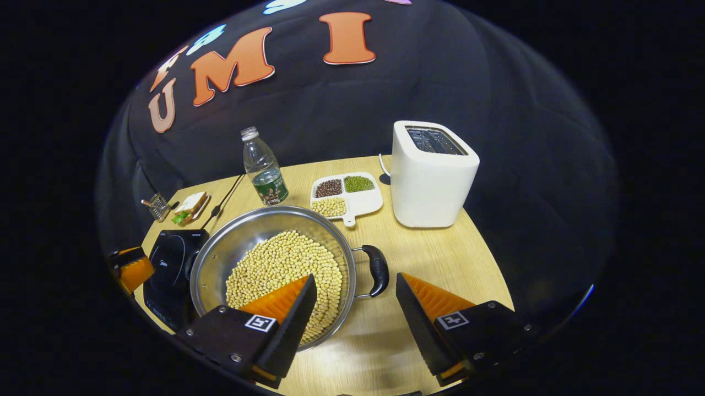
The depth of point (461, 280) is 208 millimetres.
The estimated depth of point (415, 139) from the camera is 287 millimetres.
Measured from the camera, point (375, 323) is 178 millimetres away.
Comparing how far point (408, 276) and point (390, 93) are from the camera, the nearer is point (408, 276).
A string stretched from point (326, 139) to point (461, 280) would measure 584 millimetres.
